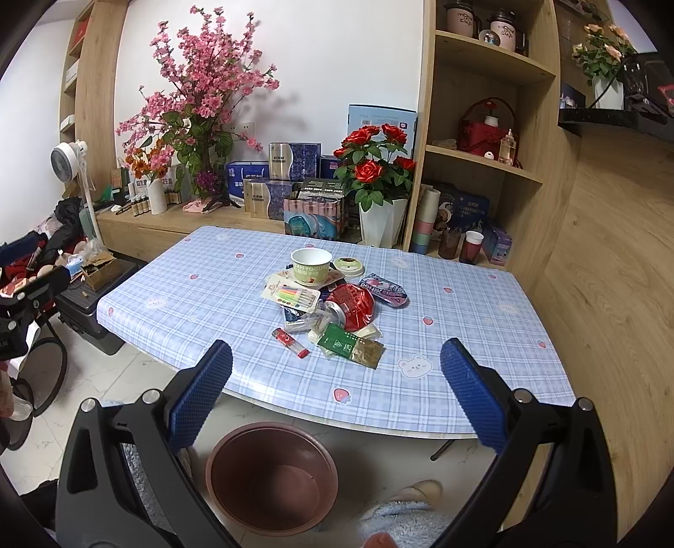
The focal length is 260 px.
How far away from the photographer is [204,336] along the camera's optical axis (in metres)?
0.472

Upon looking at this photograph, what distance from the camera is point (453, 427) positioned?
343mm

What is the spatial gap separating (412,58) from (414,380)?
3.818 feet

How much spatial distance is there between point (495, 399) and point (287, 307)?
46.1cm

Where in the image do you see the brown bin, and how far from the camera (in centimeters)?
[272, 476], 53.6 centimeters

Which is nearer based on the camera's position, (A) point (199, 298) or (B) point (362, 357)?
(B) point (362, 357)

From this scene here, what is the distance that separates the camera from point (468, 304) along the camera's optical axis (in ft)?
2.038

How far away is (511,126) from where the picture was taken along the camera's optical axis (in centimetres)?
76.0

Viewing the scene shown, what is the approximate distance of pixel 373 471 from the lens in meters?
0.640

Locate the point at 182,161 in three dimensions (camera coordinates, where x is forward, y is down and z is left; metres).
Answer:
(1.094, -0.565, 0.810)

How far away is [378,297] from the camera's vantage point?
627 mm

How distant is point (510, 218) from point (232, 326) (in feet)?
3.313

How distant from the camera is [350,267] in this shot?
2.324 ft

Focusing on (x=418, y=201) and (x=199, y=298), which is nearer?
(x=199, y=298)

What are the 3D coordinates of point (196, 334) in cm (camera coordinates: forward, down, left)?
(47.4, 13.4, 29.5)

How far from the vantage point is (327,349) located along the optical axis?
46.5cm

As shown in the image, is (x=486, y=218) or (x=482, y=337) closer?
(x=482, y=337)

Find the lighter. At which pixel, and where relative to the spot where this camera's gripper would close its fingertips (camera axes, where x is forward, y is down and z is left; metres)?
[290, 342], offset (0.346, 0.102, 0.091)

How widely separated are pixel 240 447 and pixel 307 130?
120.9 cm
